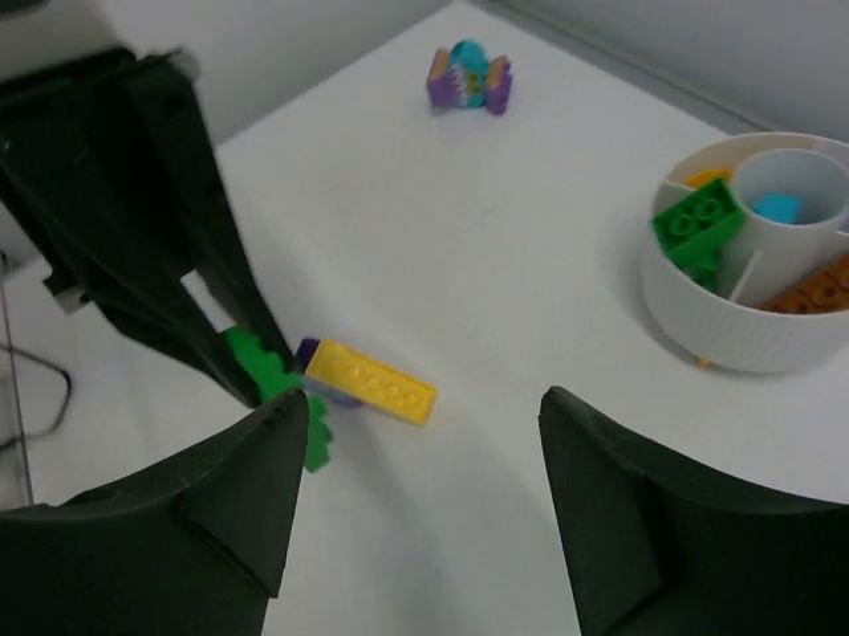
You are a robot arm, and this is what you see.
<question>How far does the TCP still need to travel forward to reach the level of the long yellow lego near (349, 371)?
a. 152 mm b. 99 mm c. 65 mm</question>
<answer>a</answer>
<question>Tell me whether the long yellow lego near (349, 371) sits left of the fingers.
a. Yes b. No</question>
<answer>a</answer>
